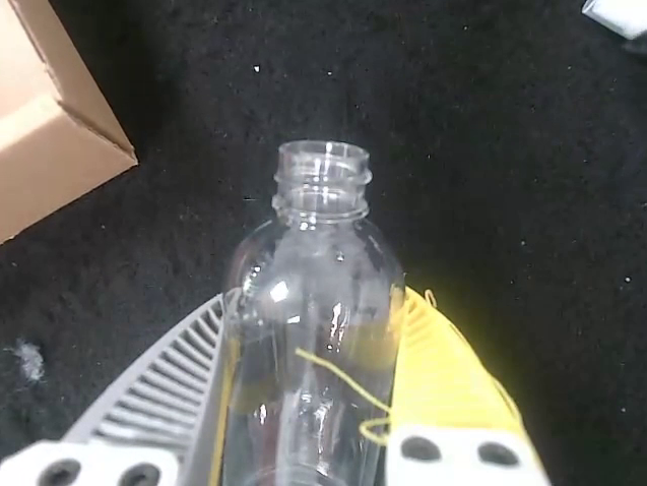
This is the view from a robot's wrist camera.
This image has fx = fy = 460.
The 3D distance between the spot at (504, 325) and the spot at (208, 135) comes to 12.6 centimetres.
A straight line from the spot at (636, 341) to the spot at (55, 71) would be 20.4 centimetres long.
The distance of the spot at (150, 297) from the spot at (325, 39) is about 11.6 centimetres.
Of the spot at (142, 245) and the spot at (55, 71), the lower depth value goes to the spot at (55, 71).
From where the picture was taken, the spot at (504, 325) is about 16.4 centimetres away.
